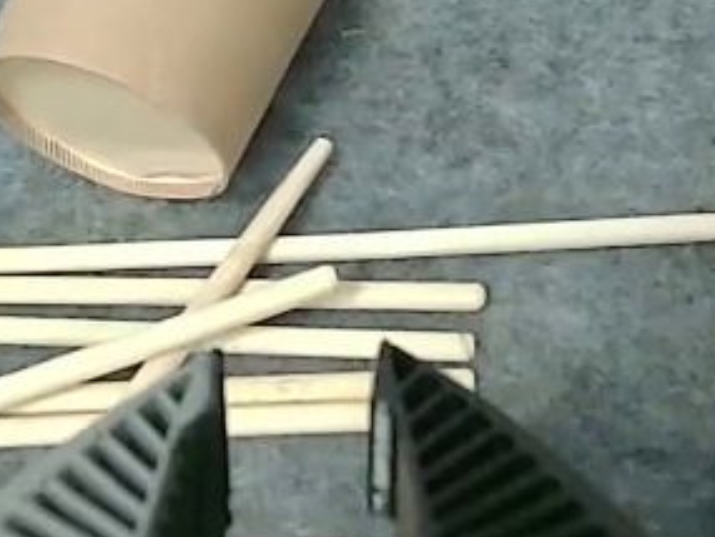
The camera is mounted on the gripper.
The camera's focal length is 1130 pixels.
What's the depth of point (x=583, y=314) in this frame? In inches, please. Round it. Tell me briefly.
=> Close to 8 inches.
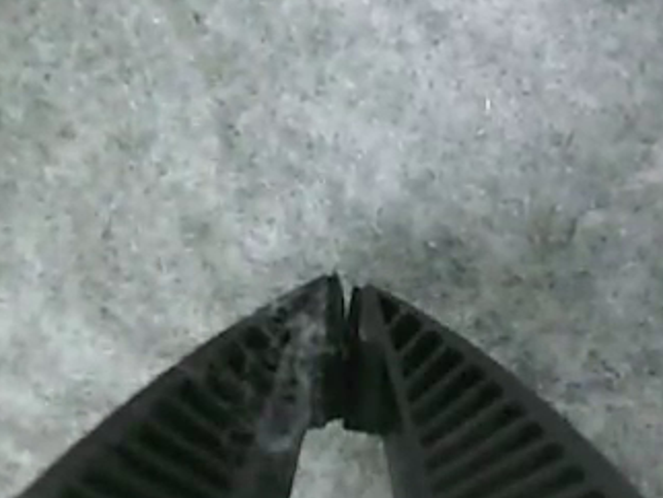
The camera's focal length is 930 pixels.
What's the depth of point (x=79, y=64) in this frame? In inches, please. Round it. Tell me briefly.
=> Close to 6 inches.
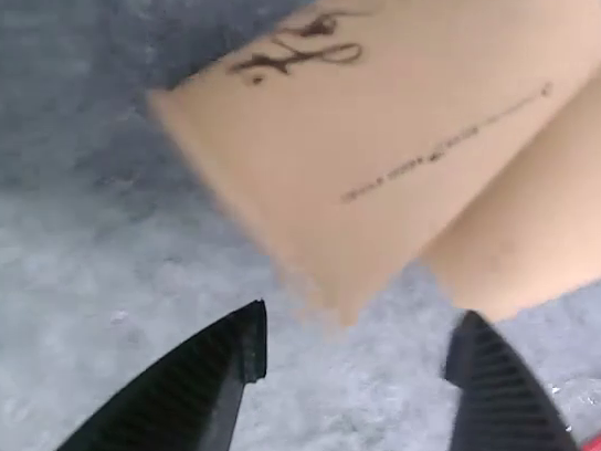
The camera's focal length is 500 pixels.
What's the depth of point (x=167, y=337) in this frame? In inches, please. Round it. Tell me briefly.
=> Close to 7 inches.
